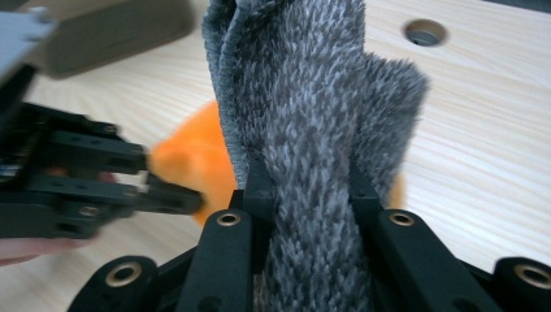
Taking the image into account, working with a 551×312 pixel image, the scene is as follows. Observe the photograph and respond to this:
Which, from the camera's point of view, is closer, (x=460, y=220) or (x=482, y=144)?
(x=460, y=220)

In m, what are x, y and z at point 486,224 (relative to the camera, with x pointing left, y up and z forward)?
(-0.167, -0.054, 0.221)

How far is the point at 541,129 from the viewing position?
0.258 m

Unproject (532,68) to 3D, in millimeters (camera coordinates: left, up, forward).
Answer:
(-269, 92, 294)

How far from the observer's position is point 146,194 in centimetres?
16.3

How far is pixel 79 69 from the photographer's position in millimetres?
347

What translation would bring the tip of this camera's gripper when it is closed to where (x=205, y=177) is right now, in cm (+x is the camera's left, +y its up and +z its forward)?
(4.6, -0.5, 4.0)

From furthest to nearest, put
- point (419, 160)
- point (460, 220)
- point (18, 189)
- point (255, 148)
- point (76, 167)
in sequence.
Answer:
1. point (419, 160)
2. point (460, 220)
3. point (76, 167)
4. point (18, 189)
5. point (255, 148)

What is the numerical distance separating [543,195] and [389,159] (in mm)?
214

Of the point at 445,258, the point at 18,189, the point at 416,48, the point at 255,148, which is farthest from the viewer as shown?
the point at 416,48

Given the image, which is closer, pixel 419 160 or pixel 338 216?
pixel 338 216

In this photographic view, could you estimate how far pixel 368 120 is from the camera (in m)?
0.105

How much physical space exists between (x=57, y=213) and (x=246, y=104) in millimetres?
110

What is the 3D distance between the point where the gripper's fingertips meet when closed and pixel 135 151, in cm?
11.8

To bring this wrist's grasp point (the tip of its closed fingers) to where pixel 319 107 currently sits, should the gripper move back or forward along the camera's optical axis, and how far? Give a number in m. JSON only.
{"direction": "back", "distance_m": 0.033}

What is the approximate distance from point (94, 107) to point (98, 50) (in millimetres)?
95

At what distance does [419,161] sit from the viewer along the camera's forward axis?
0.824 feet

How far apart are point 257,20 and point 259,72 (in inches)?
0.65

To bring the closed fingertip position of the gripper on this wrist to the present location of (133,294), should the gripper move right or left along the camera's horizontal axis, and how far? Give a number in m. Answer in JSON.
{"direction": "left", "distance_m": 0.036}

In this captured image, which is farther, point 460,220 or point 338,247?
point 460,220

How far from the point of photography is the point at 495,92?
0.925ft

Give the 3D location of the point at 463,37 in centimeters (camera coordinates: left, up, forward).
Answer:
(-21.8, 13.7, 32.4)

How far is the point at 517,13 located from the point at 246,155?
41.8cm

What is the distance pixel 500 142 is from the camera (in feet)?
0.835

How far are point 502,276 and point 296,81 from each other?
0.219 feet

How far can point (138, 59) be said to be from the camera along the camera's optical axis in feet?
1.145

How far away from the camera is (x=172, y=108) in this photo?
0.304 metres
